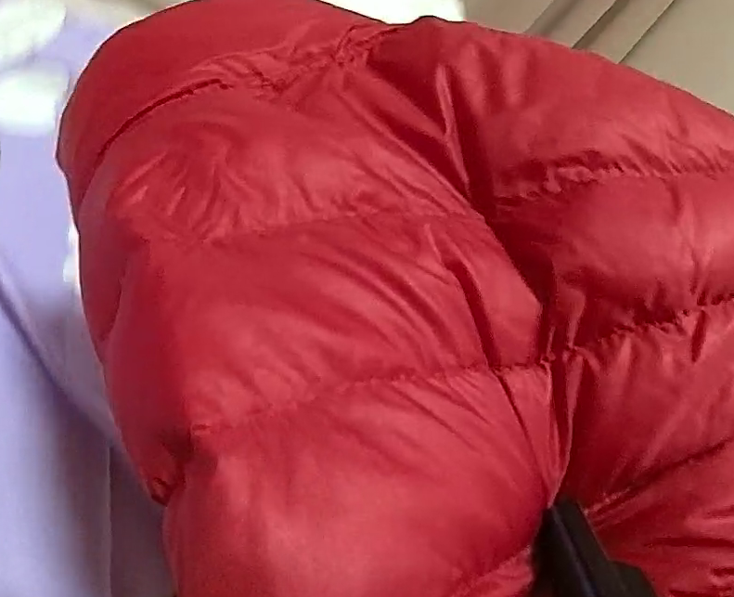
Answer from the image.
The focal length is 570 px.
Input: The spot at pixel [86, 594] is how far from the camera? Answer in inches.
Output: 7.3 inches
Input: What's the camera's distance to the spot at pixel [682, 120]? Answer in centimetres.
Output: 12.3 centimetres
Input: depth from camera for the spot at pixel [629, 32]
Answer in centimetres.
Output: 132.3 centimetres
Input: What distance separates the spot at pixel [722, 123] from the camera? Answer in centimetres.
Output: 12.6 centimetres
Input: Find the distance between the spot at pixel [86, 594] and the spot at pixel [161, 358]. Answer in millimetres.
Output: 161 millimetres
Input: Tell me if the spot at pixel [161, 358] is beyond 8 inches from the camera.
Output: no
